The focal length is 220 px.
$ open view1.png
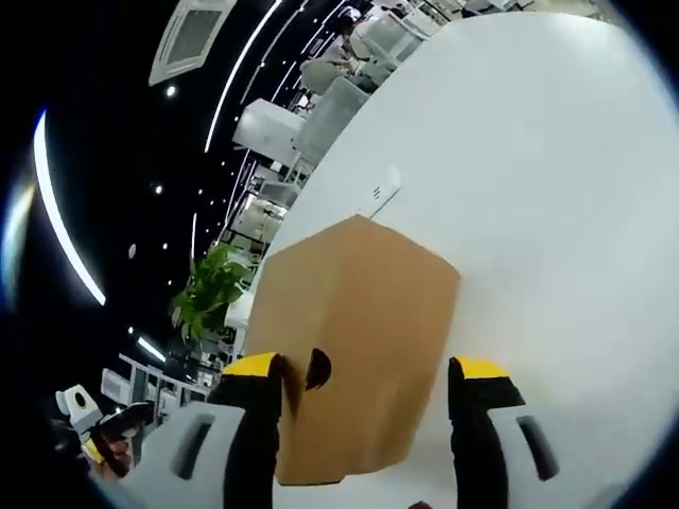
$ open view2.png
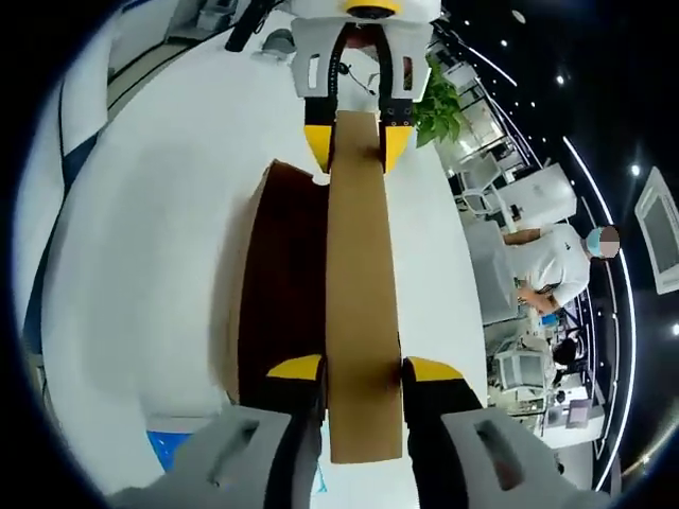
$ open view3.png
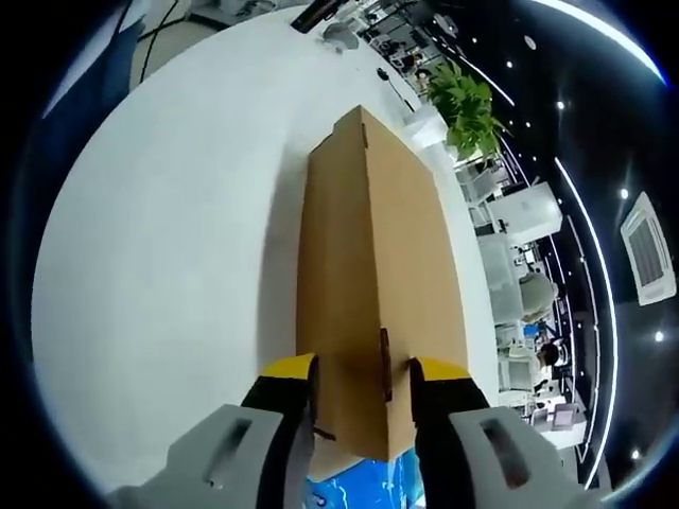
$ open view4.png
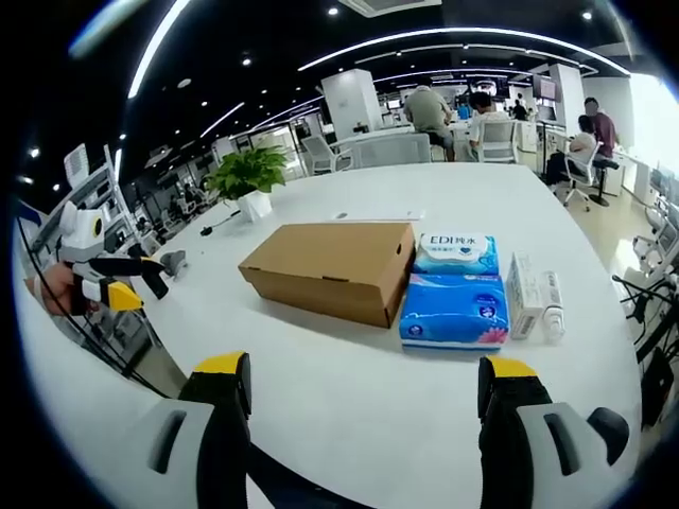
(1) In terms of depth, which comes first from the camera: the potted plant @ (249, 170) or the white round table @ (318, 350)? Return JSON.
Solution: {"result": "white round table"}
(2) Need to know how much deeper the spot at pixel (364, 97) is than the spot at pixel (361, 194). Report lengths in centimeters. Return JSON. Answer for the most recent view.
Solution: {"result_cm": 321.0}
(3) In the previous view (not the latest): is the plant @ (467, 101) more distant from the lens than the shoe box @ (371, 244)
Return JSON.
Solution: {"result": true}
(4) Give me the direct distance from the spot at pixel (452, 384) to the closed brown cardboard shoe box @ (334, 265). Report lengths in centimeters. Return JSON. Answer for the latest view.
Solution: {"result_cm": 22.5}
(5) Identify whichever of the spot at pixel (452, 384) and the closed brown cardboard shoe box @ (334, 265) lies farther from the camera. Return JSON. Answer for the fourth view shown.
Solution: {"result": "closed brown cardboard shoe box @ (334, 265)"}
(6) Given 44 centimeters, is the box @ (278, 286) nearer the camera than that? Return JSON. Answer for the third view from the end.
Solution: {"result": true}
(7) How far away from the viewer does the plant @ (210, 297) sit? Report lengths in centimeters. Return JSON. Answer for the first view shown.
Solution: {"result_cm": 60.8}
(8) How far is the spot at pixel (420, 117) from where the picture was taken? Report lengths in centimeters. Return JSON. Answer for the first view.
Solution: {"result_cm": 28.2}
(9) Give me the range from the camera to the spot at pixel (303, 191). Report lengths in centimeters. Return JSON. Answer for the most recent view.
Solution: {"result_cm": 109.8}
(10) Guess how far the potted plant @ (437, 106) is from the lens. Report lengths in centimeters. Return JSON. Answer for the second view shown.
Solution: {"result_cm": 43.5}
